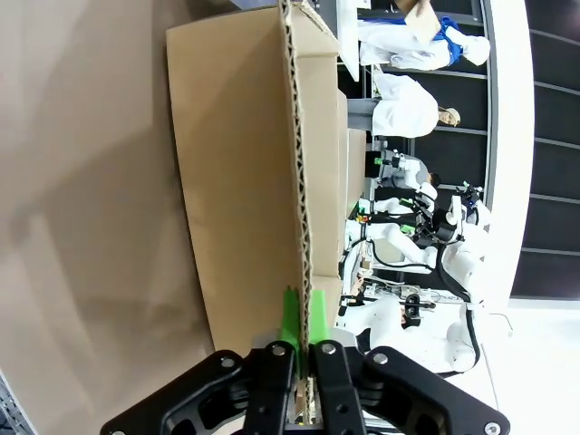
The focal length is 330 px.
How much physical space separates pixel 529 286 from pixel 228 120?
18.692 ft

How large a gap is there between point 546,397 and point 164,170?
4.54 metres

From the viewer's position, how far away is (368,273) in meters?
3.41

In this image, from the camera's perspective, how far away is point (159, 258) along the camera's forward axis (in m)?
0.26

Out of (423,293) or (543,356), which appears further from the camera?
(423,293)

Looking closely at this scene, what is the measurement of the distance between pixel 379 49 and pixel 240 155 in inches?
81.51

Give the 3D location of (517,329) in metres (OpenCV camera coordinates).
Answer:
(3.380, 1.591, 3.877)

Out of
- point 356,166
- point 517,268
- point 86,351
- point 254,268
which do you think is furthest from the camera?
point 517,268

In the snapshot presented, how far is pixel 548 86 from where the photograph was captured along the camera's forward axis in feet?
10.88

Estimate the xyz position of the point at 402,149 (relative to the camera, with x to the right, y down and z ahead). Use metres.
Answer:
(1.669, -1.068, 4.576)

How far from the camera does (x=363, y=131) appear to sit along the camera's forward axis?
297.0 cm

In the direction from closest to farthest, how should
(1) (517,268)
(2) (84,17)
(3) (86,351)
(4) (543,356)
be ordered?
(2) (84,17) → (3) (86,351) → (4) (543,356) → (1) (517,268)

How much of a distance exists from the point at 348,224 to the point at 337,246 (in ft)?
6.44

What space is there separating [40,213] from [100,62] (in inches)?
4.06

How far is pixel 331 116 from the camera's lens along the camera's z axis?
1.479ft

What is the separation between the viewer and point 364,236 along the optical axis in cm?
245.4

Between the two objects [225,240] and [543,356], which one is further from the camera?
[543,356]

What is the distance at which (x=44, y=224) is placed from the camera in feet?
0.49

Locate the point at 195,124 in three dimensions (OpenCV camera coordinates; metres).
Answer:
(-0.066, -0.068, 0.217)

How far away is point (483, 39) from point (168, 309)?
2.31 m

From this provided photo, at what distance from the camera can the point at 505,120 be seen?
12.140 feet

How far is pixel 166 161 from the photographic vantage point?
25.2 centimetres

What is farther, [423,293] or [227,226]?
[423,293]
